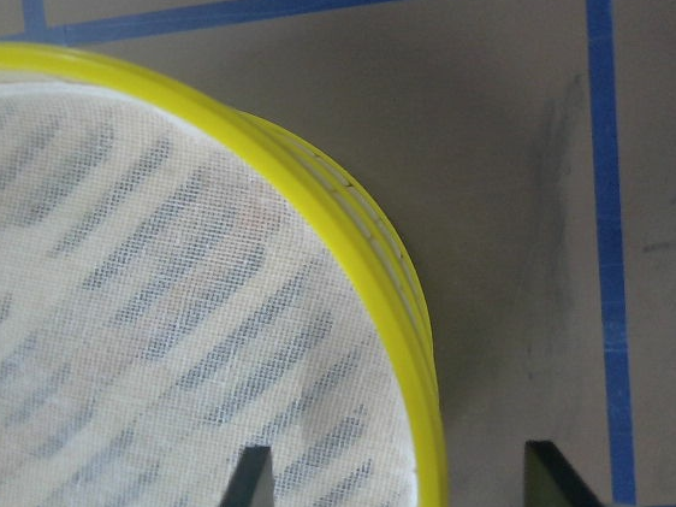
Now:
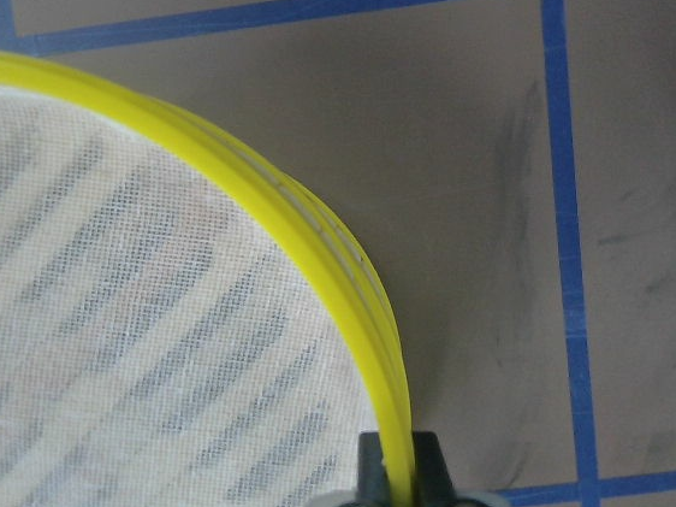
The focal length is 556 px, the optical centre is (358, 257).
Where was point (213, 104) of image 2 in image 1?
[237, 96]
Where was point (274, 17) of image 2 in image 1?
[302, 6]
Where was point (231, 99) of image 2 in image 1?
[255, 91]
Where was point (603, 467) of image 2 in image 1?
[642, 494]
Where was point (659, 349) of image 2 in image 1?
out of view
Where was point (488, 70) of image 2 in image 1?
[526, 62]
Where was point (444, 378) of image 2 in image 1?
[470, 389]
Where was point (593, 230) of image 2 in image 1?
[638, 236]
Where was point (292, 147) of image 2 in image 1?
[317, 141]
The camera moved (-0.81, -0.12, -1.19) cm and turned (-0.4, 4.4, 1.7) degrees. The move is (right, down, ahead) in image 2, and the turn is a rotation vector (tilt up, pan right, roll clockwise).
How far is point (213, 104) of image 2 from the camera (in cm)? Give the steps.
Same point in image 1: (237, 96)
Lens distortion: small
Without the rotation = (237, 96) rotated by (0.4, -4.4, -1.7) degrees = (186, 93)
Disparity in x = 186 − 213 = -27 px
Pixels from centre = 186 − 358 = -172 px
Depth = (focal length × move right − pixels from centre × move ahead) / disparity = (556 × (-0.81) − (-172) × (-1.19)) / (-27) = (-450.36 − 204.68) / (-27) = -655.04 / (-27) = 24.3 cm
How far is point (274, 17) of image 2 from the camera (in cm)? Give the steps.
Same point in image 1: (302, 6)
Lens distortion: small
Without the rotation = (302, 6) rotated by (0.4, -4.4, -1.7) degrees = (251, 1)
Disparity in x = 251 − 274 = -23 px
Pixels from centre = 251 − 358 = -107 px
Depth = (focal length × move right − pixels from centre × move ahead) / disparity = (556 × (-0.81) − (-107) × (-1.19)) / (-23) = (-450.36 − 127.33) / (-23) = -577.69 / (-23) = 25.1 cm
